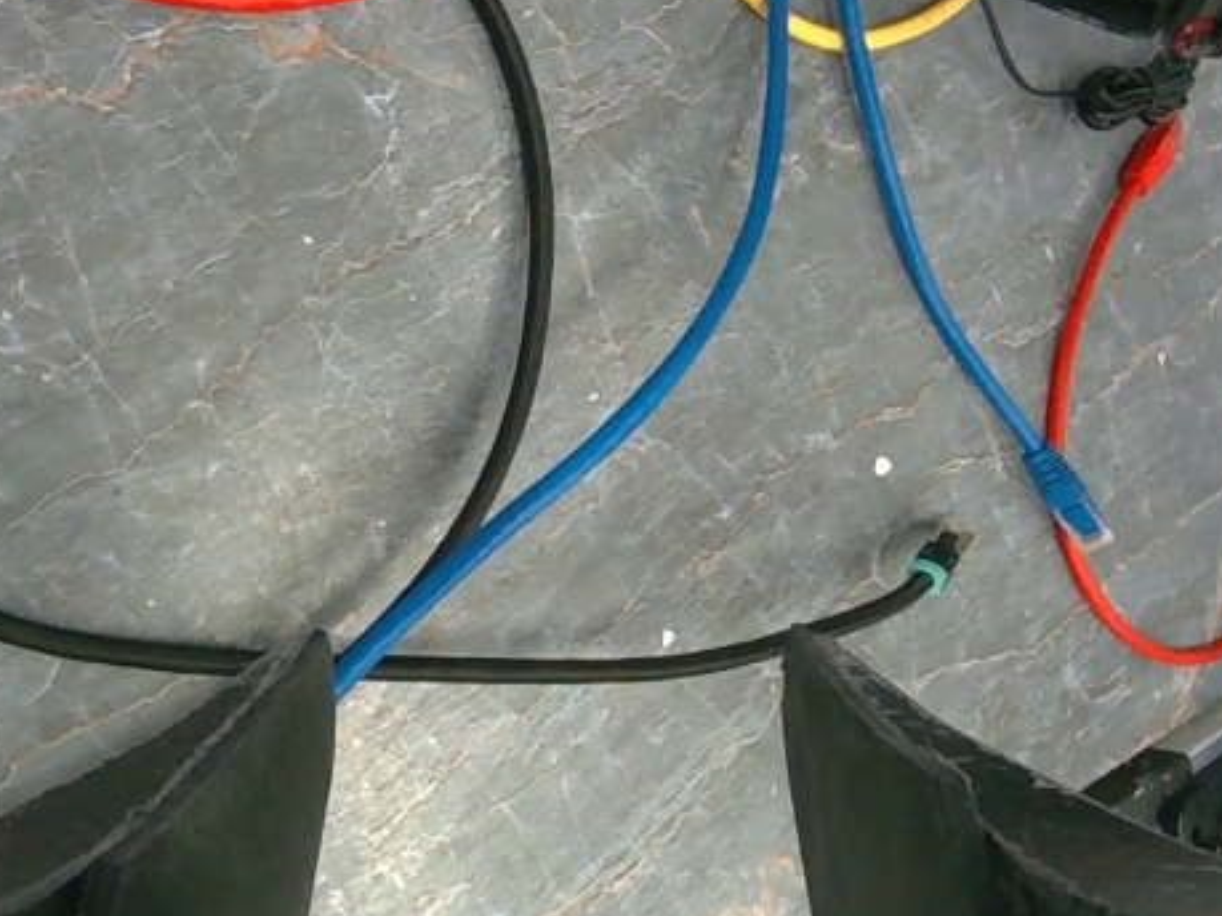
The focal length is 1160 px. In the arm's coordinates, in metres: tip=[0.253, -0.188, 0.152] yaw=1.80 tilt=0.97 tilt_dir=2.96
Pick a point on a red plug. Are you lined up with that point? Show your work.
Red plug: pixel (1156, 153)
Going straight down, the gripper lands at: (260, 583)
Error right in the image ≈ 0.332 m
Error up in the image ≈ 0.147 m
Image right, in the arm's axes = (cos(yaw), sin(yaw)) = (cos(1.80), sin(1.80)) = (-0.227, 0.974)
Image up, in the arm's axes = (-sin(yaw), cos(yaw)) = (-0.974, -0.227)
Move = error right × image right + error up × image up = 0.332 × (-0.227, 0.974) + 0.147 × (-0.974, -0.227) = (-0.219, 0.290) m
New position = tip + move = (0.253, -0.188) + (-0.219, 0.290) = (0.034, 0.102) m
Distance to move = √((-0.219)² + 0.290²) = 0.363 m
Lined up (within 0.02 m)? 0.363 ≥ 0.02, so no
